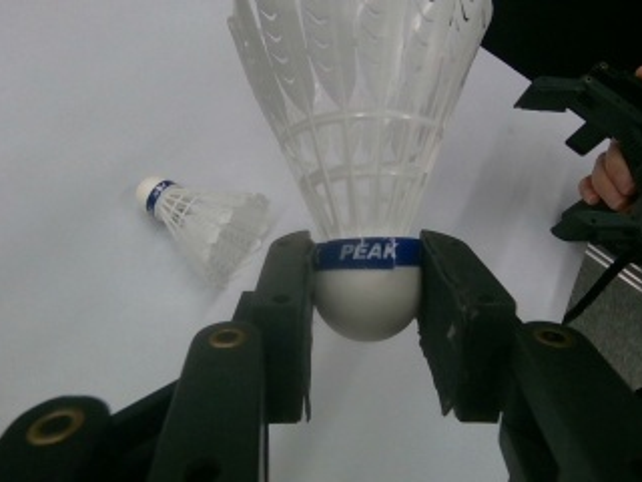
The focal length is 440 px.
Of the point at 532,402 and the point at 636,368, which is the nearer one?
the point at 532,402

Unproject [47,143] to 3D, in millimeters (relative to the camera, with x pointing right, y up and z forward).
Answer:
(-178, 63, 281)

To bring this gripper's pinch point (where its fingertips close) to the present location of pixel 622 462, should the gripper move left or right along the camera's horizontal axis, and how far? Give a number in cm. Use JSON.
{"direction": "right", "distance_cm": 2.3}

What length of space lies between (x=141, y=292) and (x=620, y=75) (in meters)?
0.342

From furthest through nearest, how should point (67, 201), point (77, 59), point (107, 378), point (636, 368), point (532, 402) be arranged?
point (636, 368), point (77, 59), point (67, 201), point (107, 378), point (532, 402)

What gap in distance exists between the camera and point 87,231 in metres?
0.267

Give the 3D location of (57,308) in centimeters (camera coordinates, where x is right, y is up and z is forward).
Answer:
(-14.9, -3.8, 24.5)

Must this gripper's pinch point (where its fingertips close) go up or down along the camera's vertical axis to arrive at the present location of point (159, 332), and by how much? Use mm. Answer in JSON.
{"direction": "down", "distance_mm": 46}

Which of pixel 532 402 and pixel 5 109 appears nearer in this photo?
pixel 532 402

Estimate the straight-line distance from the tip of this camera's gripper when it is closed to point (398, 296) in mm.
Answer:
23

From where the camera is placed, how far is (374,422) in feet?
0.881

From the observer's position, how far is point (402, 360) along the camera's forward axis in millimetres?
290

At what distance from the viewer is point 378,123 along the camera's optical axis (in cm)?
8.8

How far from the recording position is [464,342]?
0.243 feet

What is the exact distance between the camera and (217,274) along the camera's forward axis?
25.8cm

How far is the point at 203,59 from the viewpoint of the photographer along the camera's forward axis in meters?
0.345

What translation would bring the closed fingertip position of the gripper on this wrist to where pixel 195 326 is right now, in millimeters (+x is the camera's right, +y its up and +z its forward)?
(-86, -44, 149)

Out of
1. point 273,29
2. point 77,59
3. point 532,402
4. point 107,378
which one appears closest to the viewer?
point 532,402

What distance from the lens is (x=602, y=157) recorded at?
311mm

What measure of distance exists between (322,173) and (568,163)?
0.400 m

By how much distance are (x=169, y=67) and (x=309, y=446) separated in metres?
0.287

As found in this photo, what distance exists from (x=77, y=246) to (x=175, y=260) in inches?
2.26

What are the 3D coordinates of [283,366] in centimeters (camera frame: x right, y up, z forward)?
(-0.6, -2.2, 7.6)

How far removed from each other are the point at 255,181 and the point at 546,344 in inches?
10.45

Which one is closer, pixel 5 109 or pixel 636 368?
pixel 5 109

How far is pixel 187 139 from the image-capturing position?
0.312 metres

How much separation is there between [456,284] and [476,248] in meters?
0.281
